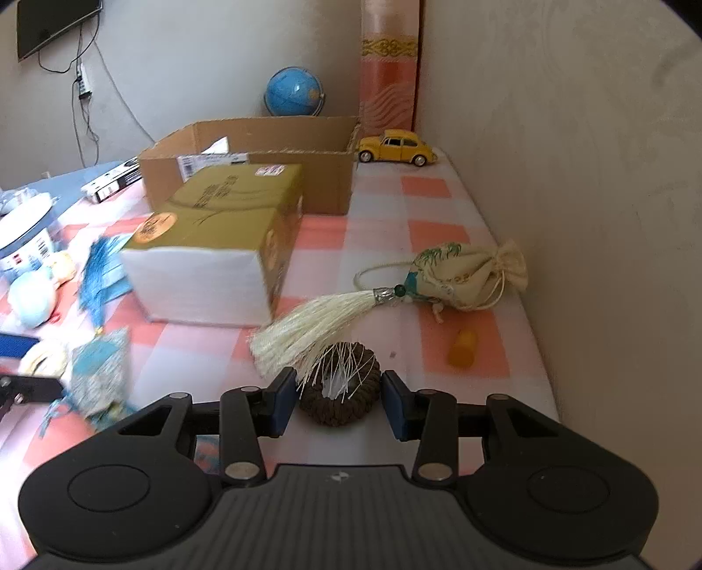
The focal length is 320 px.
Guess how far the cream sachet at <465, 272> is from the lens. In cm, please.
20.0 centimeters.

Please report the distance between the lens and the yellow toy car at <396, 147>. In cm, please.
40.2 centimeters.

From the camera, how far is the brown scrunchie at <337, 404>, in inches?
5.6 inches.

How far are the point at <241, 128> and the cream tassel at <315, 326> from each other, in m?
0.315 meters.

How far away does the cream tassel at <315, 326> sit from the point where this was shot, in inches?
7.3 inches.

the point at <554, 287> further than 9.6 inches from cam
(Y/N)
N.

